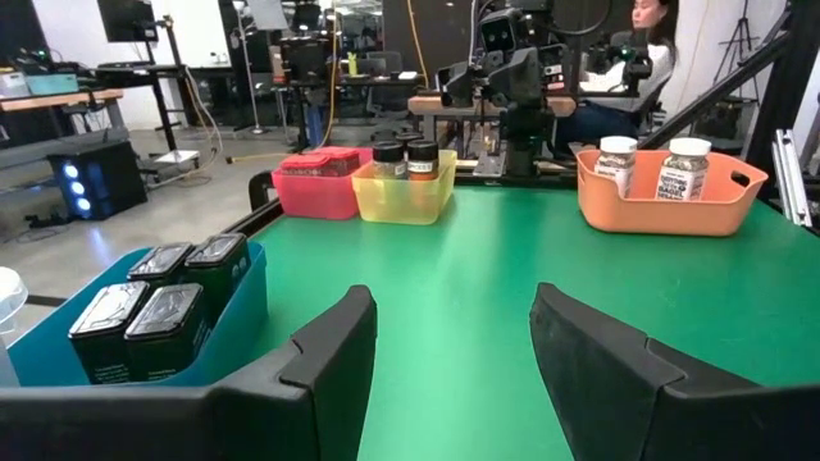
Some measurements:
how far forward along the gripper's pointing direction is the blue plastic tray at column 44, row 357 relative to the finger tips
=> 14.2cm
Is it an upward or downward move in the gripper's image to point at the blue plastic tray at column 44, row 357?
=> down
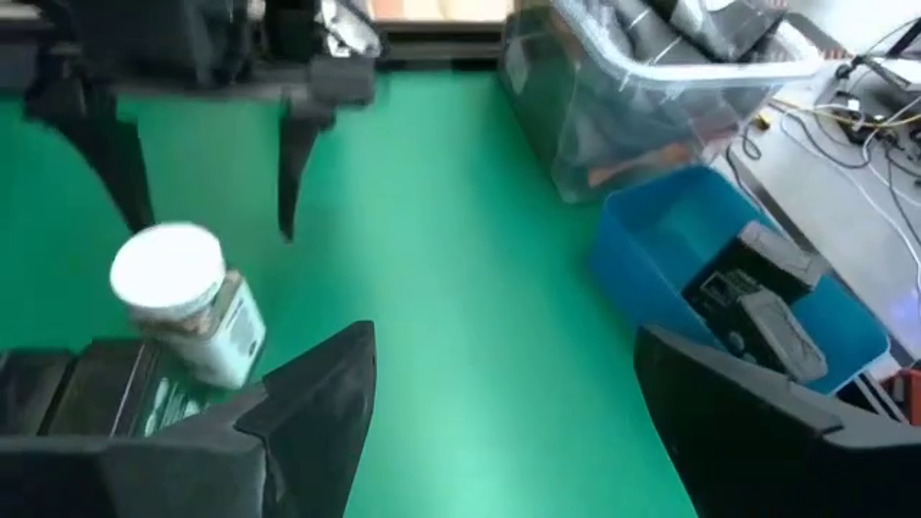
how far forward along the gripper's pointing direction is the blue plastic tray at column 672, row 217 relative to the finger tips
=> 31.8cm
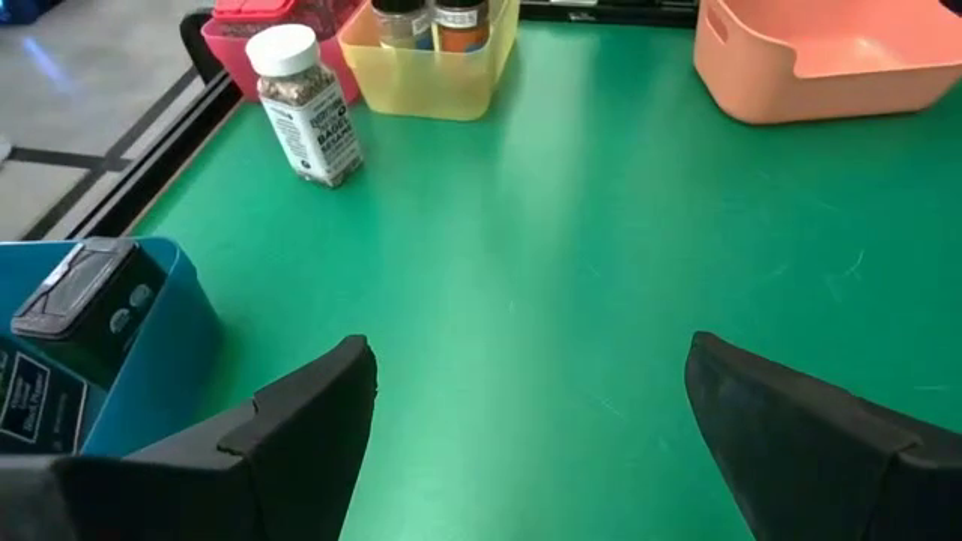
how far forward along the gripper's pointing direction is the dark lid at column 48, row 314 relative to the finger tips
=> 10.1cm
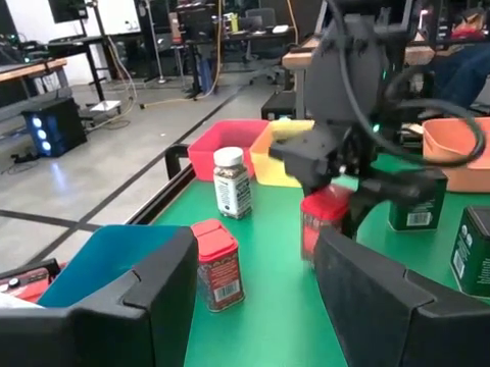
how far forward along the gripper's pointing direction is the red lid at column 325, row 204 relative to the finger tips
=> 23.8cm
